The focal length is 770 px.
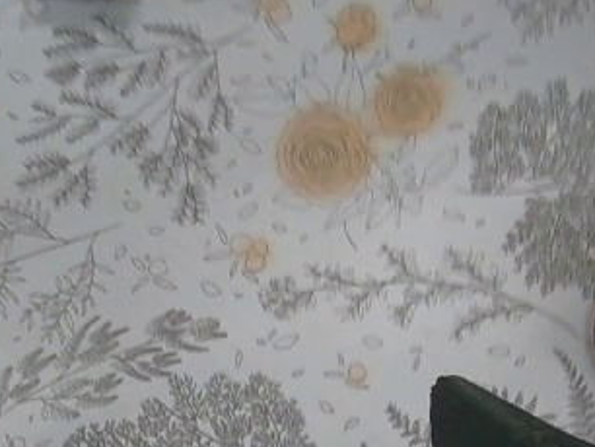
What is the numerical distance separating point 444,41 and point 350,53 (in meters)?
0.04

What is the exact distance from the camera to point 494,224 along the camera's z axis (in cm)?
32.8

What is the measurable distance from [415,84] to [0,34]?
0.596 feet

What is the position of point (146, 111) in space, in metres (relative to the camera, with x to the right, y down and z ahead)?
(-0.066, -0.048, 0.331)

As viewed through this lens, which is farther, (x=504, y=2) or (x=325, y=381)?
(x=504, y=2)

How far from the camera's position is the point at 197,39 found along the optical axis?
13.19 inches

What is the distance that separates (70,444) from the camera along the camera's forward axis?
31.2 cm

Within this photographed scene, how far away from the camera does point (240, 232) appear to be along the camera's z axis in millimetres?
325

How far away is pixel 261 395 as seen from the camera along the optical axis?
12.46 inches

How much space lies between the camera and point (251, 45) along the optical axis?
335mm

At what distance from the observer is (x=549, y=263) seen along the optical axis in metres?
0.33

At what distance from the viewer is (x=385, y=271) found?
1.064ft

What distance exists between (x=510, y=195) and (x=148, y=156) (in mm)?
153

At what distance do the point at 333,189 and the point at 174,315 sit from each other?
86mm

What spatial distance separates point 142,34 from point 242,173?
0.07 metres

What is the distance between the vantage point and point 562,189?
13.01 inches

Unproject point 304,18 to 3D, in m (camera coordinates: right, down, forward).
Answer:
(0.002, -0.087, 0.337)

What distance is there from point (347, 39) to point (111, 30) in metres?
0.10

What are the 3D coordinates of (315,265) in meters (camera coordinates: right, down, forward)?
(0.007, 0.018, 0.324)
